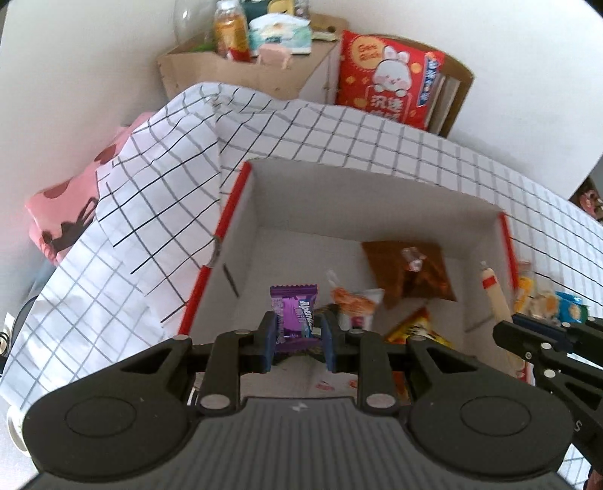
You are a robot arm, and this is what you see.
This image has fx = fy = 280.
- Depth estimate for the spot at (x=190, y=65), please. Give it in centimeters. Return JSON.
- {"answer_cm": 47.3}
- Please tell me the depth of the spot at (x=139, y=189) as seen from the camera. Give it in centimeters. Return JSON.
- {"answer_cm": 34.6}
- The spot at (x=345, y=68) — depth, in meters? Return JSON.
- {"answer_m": 0.784}
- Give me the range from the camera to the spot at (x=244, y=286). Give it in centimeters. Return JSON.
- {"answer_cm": 30.5}
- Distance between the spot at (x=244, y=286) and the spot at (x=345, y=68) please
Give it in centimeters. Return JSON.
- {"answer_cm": 82.9}
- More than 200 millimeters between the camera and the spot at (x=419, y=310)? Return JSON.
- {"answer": true}
